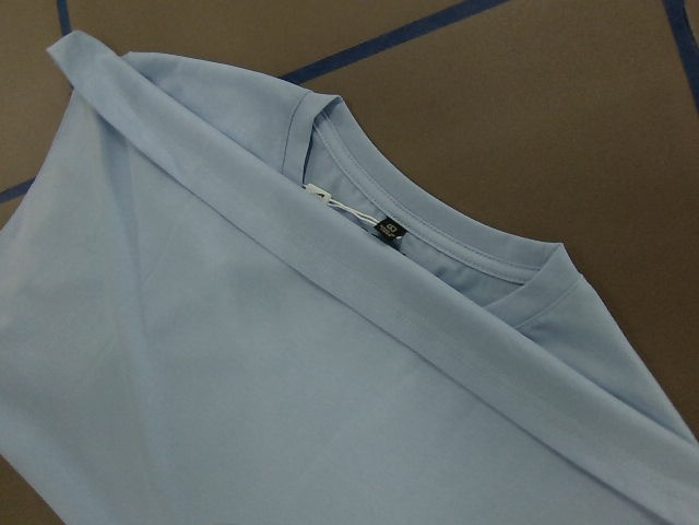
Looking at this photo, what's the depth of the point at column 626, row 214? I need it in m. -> 0.260
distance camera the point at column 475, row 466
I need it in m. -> 0.278
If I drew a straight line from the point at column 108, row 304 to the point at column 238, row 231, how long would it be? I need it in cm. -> 11.8
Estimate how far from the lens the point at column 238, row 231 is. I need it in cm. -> 33.3
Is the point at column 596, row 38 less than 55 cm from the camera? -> yes
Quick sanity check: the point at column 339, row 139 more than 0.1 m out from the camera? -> yes
